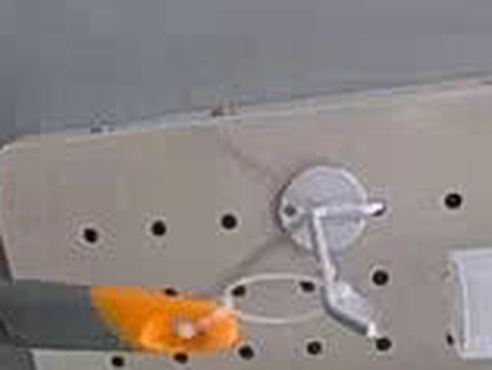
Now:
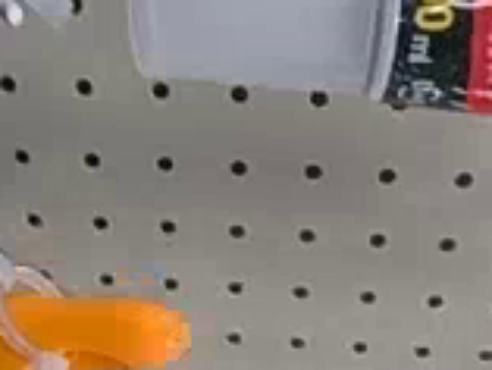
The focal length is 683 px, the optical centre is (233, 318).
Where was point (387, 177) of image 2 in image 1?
out of view
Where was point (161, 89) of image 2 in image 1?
[383, 340]
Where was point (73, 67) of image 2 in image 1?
[306, 332]
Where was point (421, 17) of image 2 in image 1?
out of view
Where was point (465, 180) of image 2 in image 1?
out of view
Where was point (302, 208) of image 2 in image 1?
out of view
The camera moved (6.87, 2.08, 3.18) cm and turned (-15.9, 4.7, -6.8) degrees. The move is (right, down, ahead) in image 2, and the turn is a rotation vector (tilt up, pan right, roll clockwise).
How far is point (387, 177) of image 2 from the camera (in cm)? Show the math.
Match in image 1: out of view, so can't triangulate
Depth by eye ≈ 26.1 cm
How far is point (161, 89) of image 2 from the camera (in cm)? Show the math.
Match in image 1: (383, 340)
Lens distortion: small
With the camera's turn undone = (383, 340) rotated by (15.9, -4.7, 6.8) degrees = (336, 163)
Disparity in x = 336 - 161 = 175 px
Pixels from centre = 336 - 233 = 103 px
Depth = (focal length · move right - pixels from centre · move ahead) / disparity = (683 · 6.87 - 103 · 3.18) / 175 = (4692.21 - 327.54) / 175 = 4364.67 / 175 = 24.9 cm
